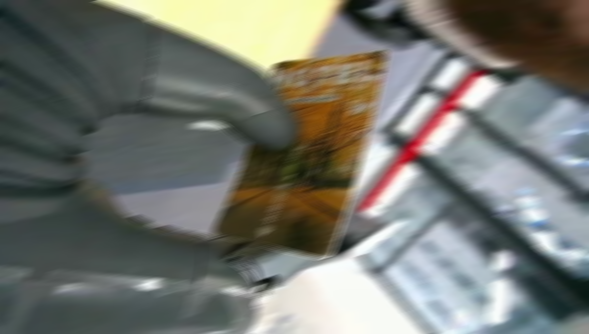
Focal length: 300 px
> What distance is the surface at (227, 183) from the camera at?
223 centimeters
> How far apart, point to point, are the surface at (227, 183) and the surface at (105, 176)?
87 centimeters
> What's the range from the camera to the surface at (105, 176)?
148 centimeters
